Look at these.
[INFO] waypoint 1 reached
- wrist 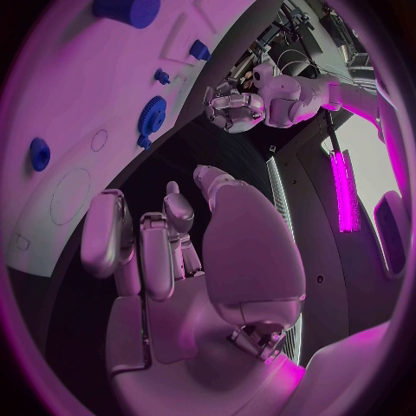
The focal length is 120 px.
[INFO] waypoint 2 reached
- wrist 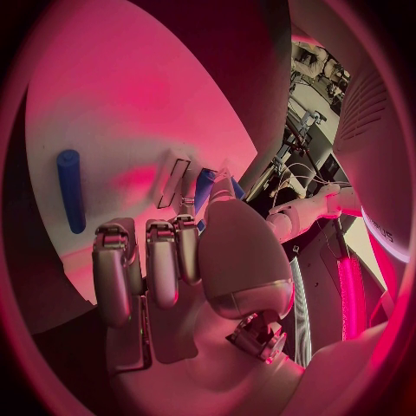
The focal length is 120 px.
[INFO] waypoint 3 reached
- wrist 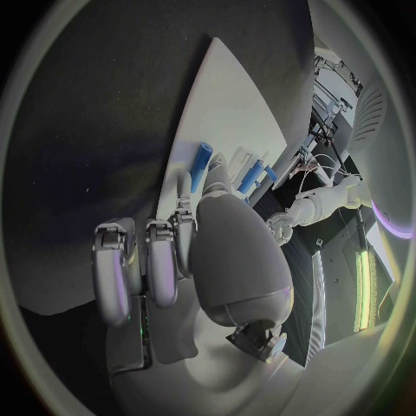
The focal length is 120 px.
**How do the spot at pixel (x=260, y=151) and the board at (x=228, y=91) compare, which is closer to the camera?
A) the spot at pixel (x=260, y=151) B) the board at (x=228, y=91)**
B

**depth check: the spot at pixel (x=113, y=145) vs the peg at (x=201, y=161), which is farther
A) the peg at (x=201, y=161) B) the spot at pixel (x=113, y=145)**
A

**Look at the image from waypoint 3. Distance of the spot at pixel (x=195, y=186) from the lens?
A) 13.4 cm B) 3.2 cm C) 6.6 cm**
A

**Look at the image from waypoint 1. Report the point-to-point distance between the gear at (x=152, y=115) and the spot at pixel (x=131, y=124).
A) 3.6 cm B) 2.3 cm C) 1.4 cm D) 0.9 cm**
A

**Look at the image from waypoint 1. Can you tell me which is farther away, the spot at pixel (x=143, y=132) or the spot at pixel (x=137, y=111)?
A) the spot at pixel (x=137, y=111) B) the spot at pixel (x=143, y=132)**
B

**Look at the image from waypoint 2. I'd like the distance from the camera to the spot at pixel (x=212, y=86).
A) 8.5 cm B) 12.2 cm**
A

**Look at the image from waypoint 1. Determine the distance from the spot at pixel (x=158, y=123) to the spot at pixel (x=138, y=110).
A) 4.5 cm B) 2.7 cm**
A

